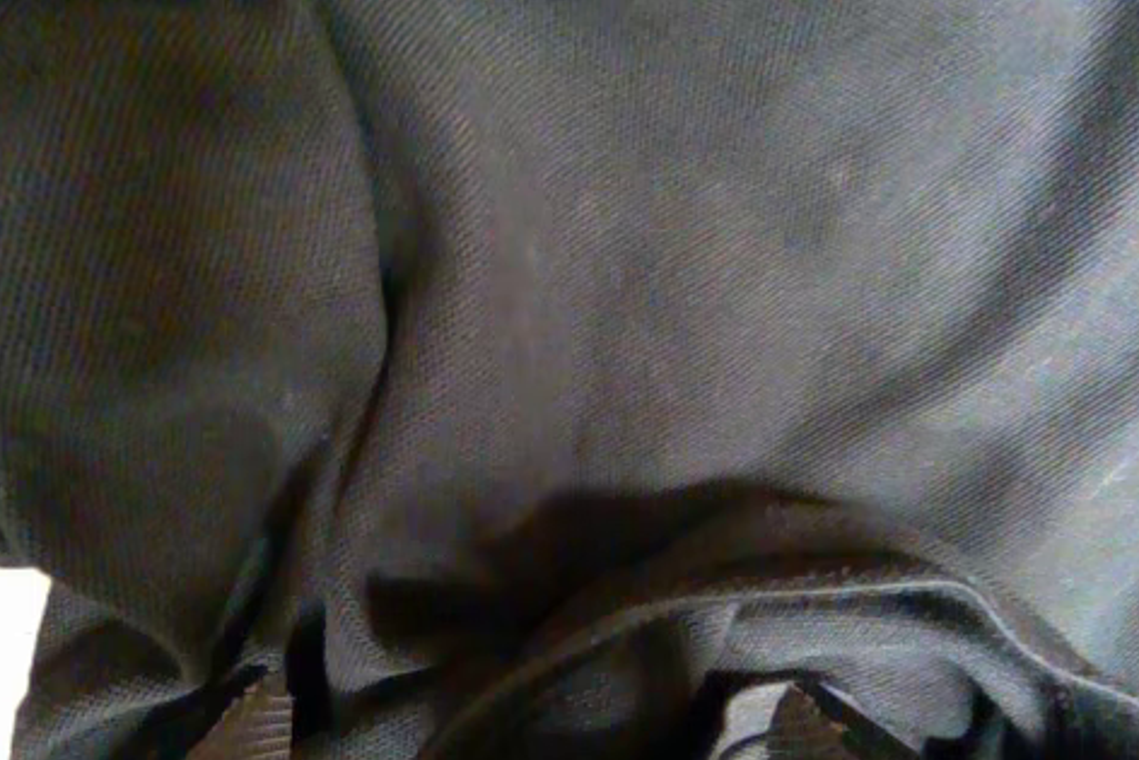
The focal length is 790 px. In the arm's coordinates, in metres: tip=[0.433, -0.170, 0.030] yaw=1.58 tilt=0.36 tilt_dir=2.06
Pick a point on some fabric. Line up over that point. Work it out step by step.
Fabric: at (370, 295)
Going straight down, the gripper lands at: (478, 616)
Offset right in the image ≈ -0.014 m
Offset up in the image ≈ 0.048 m
Image right, in the arm's axes = (cos(yaw), sin(yaw)) = (cos(1.58), sin(1.58)) = (-0.009, 1.000)
Image up, in the arm's axes = (-sin(yaw), cos(yaw)) = (-1.000, -0.009)
Move = offset right × image right + offset up × image up = -0.014 × (-0.009, 1.000) + 0.048 × (-1.000, -0.009) = (-0.048, -0.014) m
Target = tip + move = (0.433, -0.170) + (-0.048, -0.014) = (0.385, -0.184) m
Length of the move = √((-0.048)² + (-0.014)²) = 0.050 m
Already lined up (within 0.02 m)? 0.050 ≥ 0.02, so no
